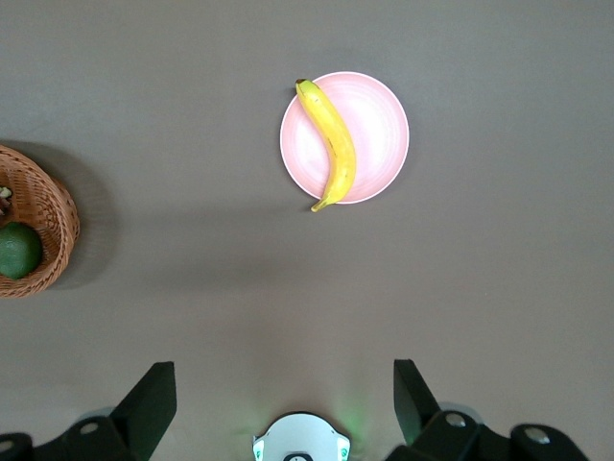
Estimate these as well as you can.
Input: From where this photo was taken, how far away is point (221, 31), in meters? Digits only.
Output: 0.555
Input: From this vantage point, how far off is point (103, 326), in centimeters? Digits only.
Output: 67.6
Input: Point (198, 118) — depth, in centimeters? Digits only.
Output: 58.5
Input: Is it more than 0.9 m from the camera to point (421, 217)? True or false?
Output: False.
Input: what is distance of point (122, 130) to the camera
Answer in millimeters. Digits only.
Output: 591
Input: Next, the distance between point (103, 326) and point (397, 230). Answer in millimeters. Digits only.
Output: 558
